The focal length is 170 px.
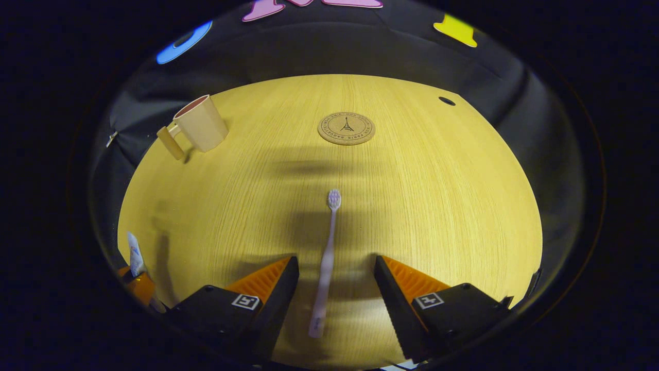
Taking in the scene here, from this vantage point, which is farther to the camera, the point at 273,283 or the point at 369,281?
the point at 369,281

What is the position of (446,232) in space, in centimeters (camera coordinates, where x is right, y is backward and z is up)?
(13.8, -15.6, -5.7)

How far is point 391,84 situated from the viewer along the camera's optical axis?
0.36 meters

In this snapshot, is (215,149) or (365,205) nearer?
(365,205)

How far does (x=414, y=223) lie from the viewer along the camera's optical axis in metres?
0.17

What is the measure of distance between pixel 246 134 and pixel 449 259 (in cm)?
37.7

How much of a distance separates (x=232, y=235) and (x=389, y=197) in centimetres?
19.1

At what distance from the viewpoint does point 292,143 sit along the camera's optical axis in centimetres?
23.7

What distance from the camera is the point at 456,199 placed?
17.7 cm

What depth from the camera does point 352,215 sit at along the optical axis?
0.17 metres

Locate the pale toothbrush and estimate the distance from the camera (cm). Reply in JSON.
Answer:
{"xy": [327, 257], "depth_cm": 14.8}

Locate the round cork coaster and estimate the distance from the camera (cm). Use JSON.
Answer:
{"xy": [346, 129], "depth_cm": 24.9}

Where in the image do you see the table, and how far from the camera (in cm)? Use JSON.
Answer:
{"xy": [437, 206], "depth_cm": 17.5}

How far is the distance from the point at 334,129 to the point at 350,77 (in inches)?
12.61

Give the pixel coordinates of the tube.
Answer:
[135, 265]

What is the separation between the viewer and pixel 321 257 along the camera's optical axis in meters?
0.15

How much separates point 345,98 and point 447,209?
316 millimetres

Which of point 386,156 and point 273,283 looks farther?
point 386,156

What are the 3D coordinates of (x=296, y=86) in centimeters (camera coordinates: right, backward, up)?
(-9.4, -36.3, 32.3)

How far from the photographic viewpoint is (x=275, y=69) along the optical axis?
37.2cm

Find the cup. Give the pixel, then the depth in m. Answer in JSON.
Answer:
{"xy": [198, 126], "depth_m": 0.193}

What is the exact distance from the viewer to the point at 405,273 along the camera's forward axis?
10.5 cm
